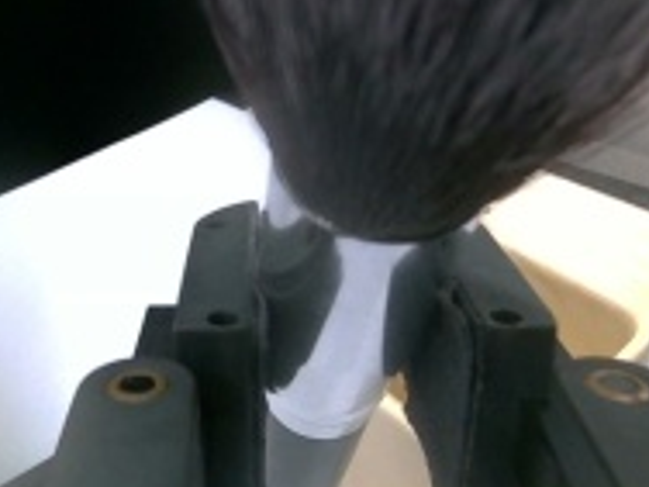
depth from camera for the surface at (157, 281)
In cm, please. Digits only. 44.7
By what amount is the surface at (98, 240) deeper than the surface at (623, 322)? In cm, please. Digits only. 26.5
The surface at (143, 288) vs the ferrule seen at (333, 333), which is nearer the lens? ferrule seen at (333, 333)
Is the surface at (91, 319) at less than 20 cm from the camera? No
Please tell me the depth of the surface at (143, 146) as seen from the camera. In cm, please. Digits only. 59.7
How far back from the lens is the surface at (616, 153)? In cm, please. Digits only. 171.8
